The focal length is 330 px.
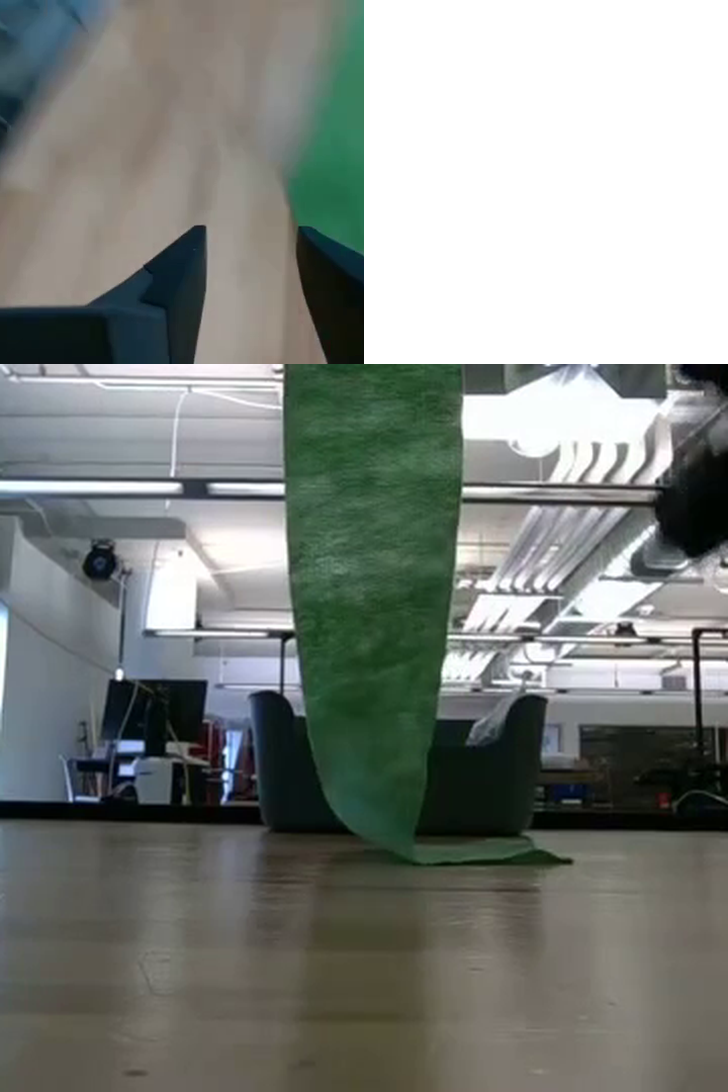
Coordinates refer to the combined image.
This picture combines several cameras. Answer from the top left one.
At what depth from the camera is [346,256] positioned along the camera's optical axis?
0.076m

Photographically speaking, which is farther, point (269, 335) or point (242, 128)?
point (242, 128)

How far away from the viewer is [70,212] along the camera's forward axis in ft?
1.056

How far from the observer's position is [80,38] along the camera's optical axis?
1.571 feet

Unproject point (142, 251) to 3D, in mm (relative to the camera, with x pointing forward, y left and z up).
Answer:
(282, 32, -59)

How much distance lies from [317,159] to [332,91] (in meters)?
0.090

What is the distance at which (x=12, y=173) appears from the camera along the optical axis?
366mm

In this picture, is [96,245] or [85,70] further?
[85,70]

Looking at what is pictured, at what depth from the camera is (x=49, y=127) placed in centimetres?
39.2

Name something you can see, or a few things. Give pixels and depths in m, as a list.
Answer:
- strip (351, 172): 0.273 m

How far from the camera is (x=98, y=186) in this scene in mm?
330

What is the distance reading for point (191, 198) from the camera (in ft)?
0.976

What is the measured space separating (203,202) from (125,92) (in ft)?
0.599

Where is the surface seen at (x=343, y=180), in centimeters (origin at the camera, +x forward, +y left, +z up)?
(27.0, -14.1, 0.1)

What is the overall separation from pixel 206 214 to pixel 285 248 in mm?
73

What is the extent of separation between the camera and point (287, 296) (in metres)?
0.233

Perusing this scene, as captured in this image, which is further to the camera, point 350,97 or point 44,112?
point 44,112

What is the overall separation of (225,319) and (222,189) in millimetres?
111
